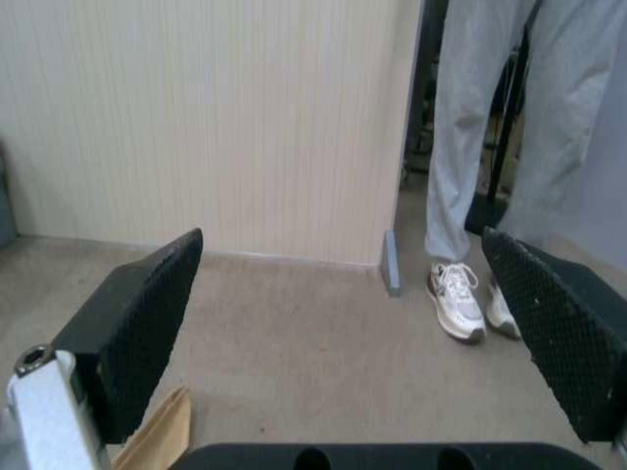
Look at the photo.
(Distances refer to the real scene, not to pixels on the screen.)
Q: What's the distance between the spot at pixel 257,194 and the spot at pixel 496,208? A rough figure will do. Answer in a sentence.
A: The direct distance between the spot at pixel 257,194 and the spot at pixel 496,208 works out to 119 centimeters.
Q: distance camera the spot at pixel 219,256
A rough figure will do. Answer in a sentence.
A: Relative to the camera, the spot at pixel 219,256 sits at a depth of 105 centimeters.
Q: Tell me how far it is between the spot at pixel 449,170 and the spot at pixel 416,160. A rough figure will do. Answer in a sentence.
A: The spot at pixel 449,170 and the spot at pixel 416,160 sit about 137 centimeters from each other.
Q: distance between the spot at pixel 231,225 and the spot at pixel 219,256? A rough figure will do. Answer in a sentence.
A: The distance separating the spot at pixel 231,225 and the spot at pixel 219,256 is roughly 9 centimeters.
Q: Give me the depth of the spot at pixel 496,208. A rough figure will do. Answer in a sentence.
A: The distance from the camera to the spot at pixel 496,208 is 153 centimeters.
Q: Say the depth of the spot at pixel 373,211. A rough figure will do. Use a full sentence.
A: The distance from the camera to the spot at pixel 373,211 comes out to 103 centimeters.
Q: Estimate depth: the spot at pixel 449,170. A rough figure will do. Answer in a sentence.
A: The image puts the spot at pixel 449,170 at a depth of 88 centimeters.
